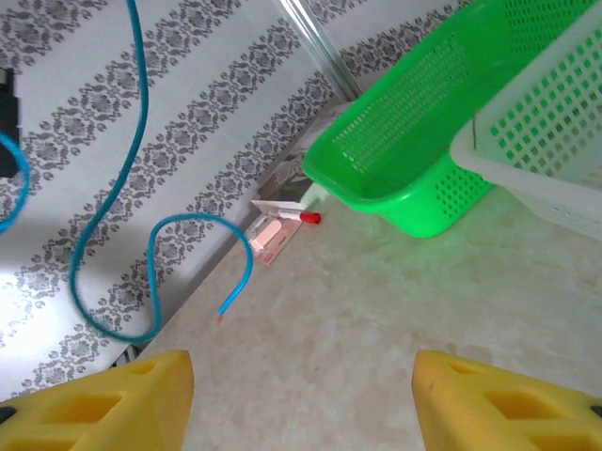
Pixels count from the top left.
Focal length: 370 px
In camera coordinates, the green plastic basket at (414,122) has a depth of 22.3 in.
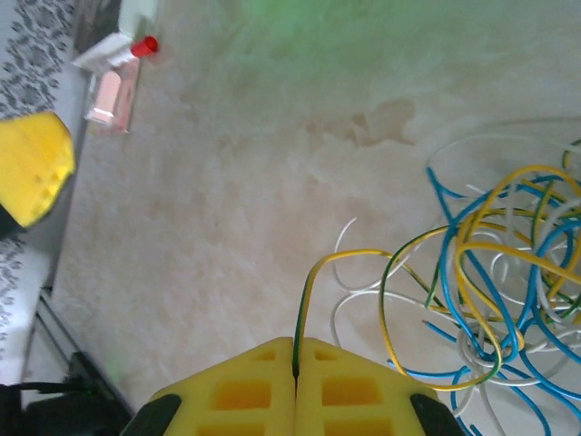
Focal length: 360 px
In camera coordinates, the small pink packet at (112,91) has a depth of 17.8 in.
